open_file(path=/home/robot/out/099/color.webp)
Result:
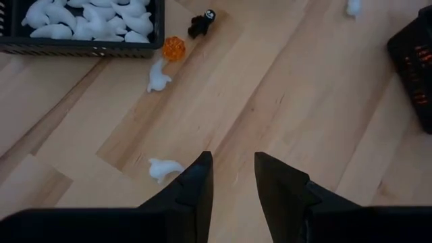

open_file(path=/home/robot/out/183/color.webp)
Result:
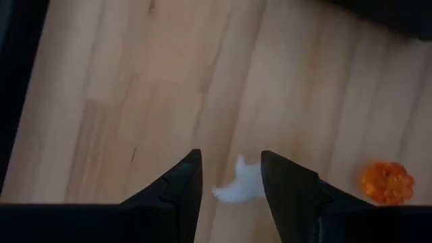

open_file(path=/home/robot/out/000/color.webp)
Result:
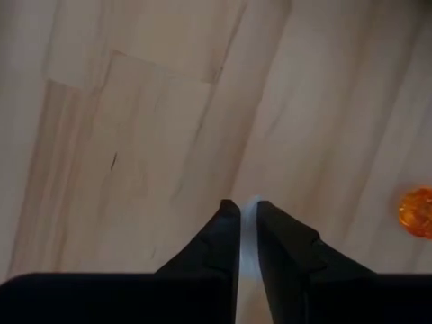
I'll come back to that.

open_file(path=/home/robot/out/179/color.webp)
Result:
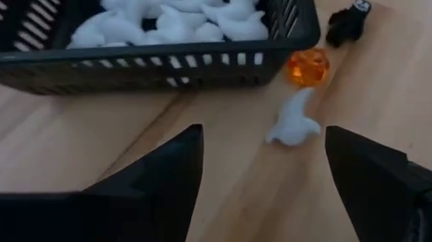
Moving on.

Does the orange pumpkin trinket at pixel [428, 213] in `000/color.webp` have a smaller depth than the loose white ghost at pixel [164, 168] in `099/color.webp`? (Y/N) Y
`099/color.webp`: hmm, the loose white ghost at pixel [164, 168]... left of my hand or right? left
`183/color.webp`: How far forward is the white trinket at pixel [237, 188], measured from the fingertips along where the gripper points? 0.7 centimetres
